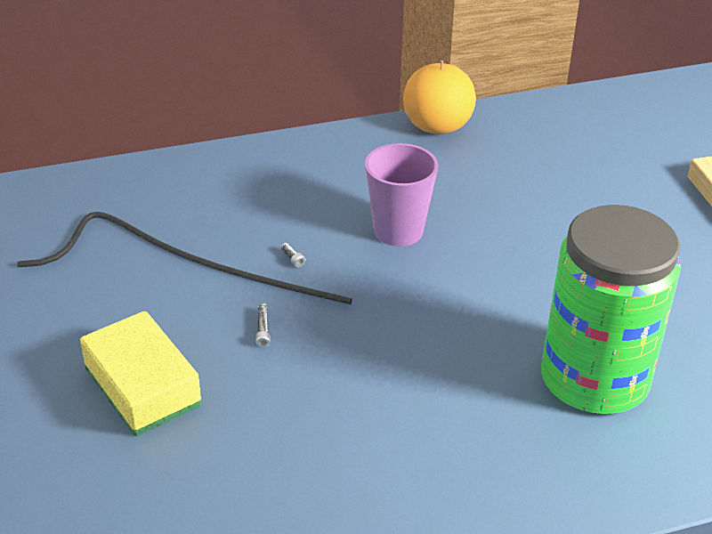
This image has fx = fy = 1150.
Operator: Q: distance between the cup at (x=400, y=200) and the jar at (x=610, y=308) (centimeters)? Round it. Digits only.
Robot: 26
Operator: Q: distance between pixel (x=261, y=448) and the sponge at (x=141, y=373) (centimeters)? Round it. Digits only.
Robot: 11
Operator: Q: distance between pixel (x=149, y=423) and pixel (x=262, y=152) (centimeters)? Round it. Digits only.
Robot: 39
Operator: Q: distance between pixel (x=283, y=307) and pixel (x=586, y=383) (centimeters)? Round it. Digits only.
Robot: 28
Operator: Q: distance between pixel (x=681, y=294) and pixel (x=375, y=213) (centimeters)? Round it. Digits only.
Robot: 29
